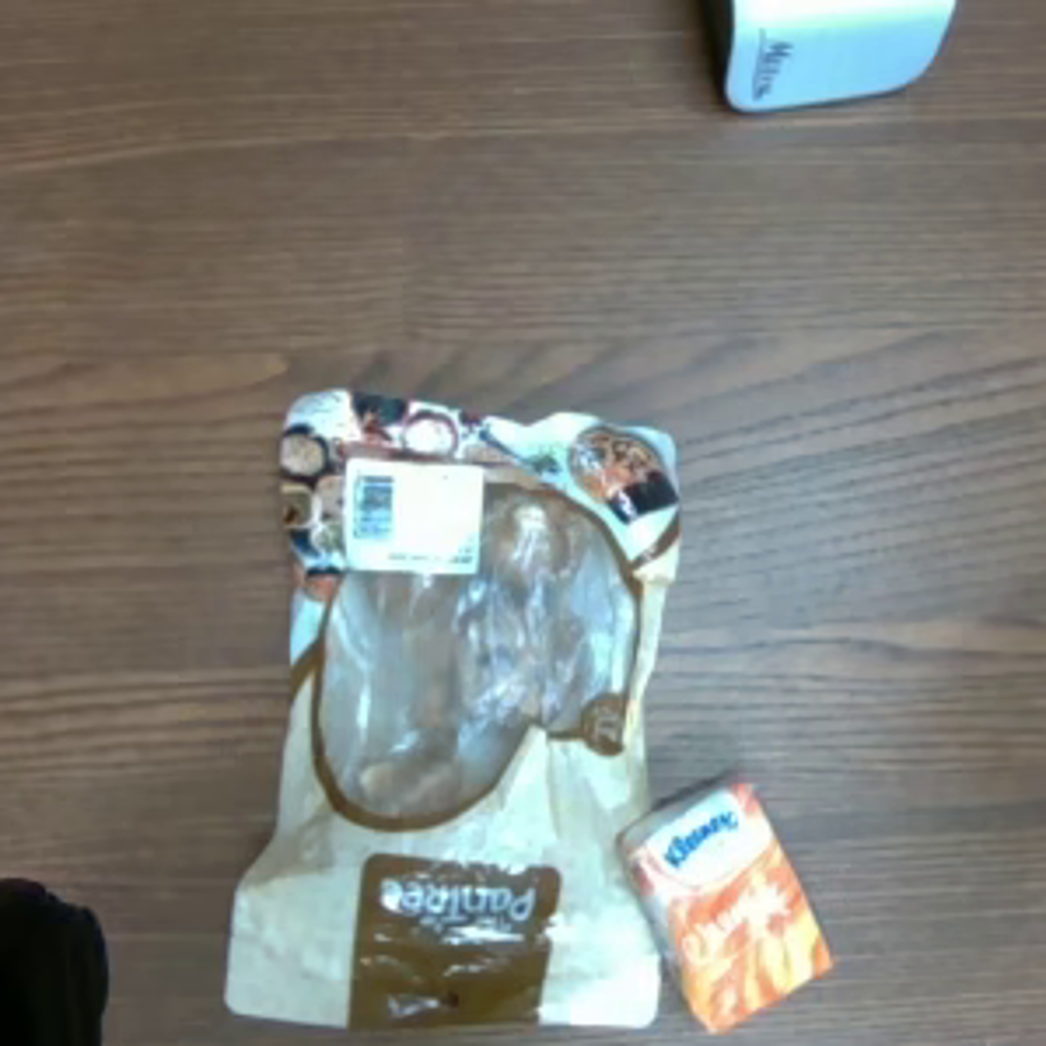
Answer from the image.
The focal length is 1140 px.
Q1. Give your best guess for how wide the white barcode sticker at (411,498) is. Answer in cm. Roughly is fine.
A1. 5

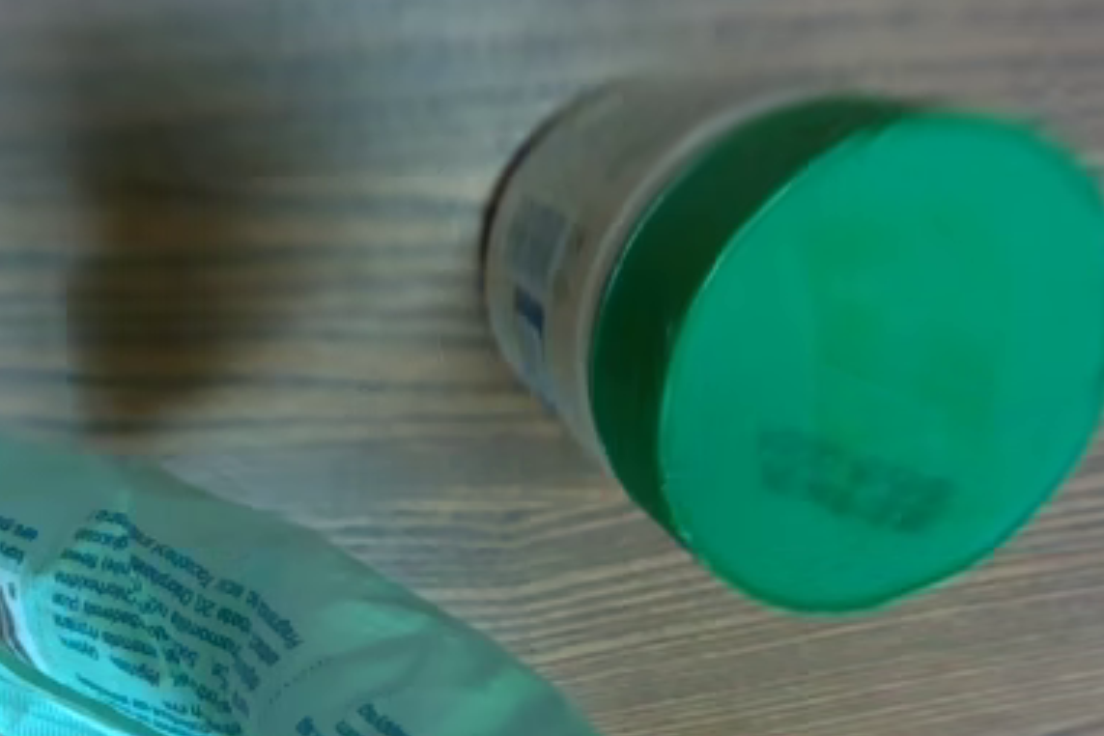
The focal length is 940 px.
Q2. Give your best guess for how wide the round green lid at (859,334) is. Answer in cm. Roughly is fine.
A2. 6

